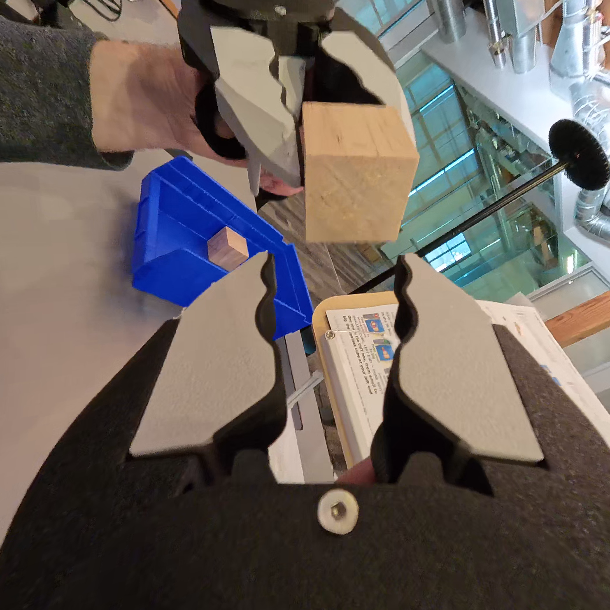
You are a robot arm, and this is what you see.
(1) I want to know how far the grey table at pixel column 26, row 315 is from the camera. A rough figure will do. Tell me briefly.
Solution: It's 0.33 m away.
(2) Measure the blue bin at pixel column 180, row 230 to the grey table at pixel column 26, row 315, straight line. A rough figure will do. Tell me briefly.
Solution: approx 0.29 m
(3) Relative to the camera, is the spot at column 588, row 212 farther off than the blue bin at pixel column 180, row 230? True or false?
Solution: true
(4) How long would a straight line from the spot at column 588, row 212 to the spot at column 462, row 30 be? A rough figure will do. Tell me briefly.
Solution: Approximately 2.92 m.
(5) Compared with the spot at column 556, row 23, is the spot at column 532, row 199 closer to the camera? True or false?
Solution: false
